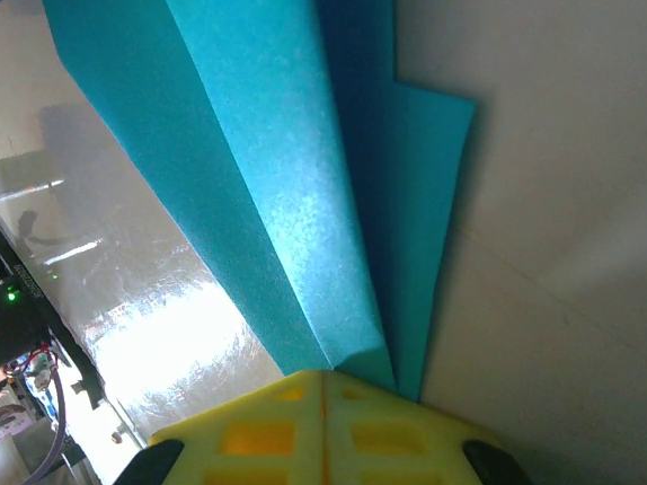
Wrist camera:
Euclidean the surface at x=590, y=197–the long folded paper at x=298, y=188: 4 cm
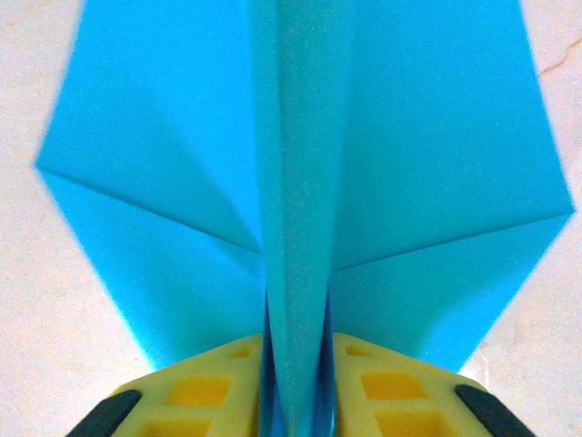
Euclidean the surface at x=149, y=51–the table at x=36, y=346: 8 cm
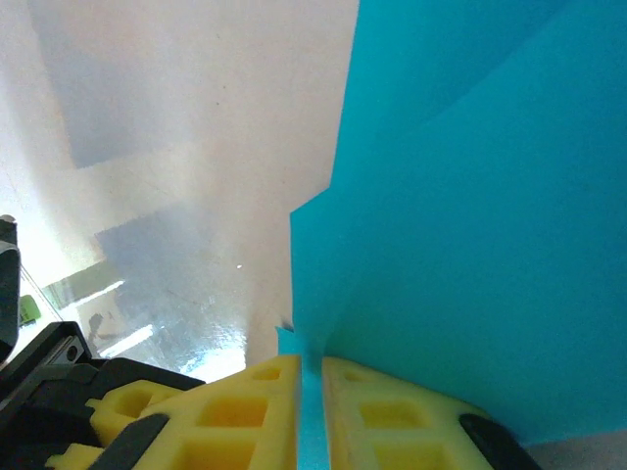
Euclidean the paper at x=471, y=215–the surface at x=51, y=293: 51 cm
